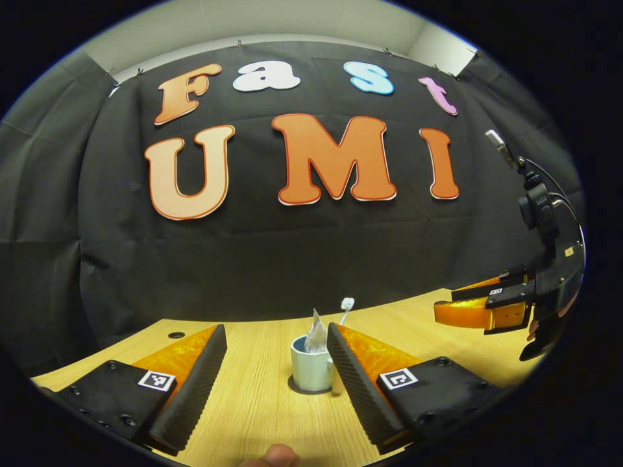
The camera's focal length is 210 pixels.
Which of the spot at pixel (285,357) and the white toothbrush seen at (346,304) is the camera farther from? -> The spot at pixel (285,357)
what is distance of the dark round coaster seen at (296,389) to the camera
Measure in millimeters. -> 257 millimeters
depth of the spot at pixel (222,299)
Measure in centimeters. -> 55.2 centimeters
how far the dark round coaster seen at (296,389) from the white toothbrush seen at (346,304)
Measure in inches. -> 7.6 inches
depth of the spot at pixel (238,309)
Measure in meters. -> 0.561 meters
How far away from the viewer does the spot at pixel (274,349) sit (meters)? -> 0.410 meters
